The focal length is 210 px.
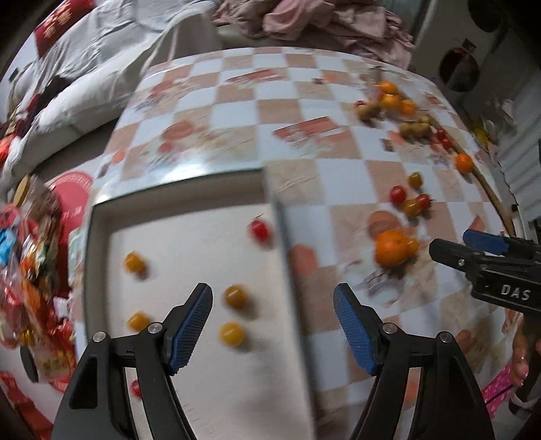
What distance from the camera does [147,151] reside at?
0.24 metres

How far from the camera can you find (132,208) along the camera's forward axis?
0.20m

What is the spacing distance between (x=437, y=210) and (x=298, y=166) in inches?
8.04

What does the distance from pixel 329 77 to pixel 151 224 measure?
0.39 meters

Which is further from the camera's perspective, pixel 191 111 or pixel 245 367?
pixel 191 111

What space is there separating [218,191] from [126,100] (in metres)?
1.05

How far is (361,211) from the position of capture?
0.22 m

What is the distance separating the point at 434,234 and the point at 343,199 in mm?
136

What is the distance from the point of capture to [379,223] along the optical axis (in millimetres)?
212

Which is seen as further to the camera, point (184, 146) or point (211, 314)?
point (184, 146)

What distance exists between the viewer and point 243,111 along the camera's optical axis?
0.27 m

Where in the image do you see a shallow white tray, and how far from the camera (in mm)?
(270, 189), 185 mm

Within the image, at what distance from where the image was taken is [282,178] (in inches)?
8.96

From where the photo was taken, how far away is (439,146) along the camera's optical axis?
266 mm

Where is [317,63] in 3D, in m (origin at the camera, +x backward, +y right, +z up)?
(-0.331, 0.096, 0.359)

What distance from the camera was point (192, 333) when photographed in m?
0.08

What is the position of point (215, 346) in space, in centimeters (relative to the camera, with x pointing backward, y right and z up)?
(-16.3, -5.2, -10.4)
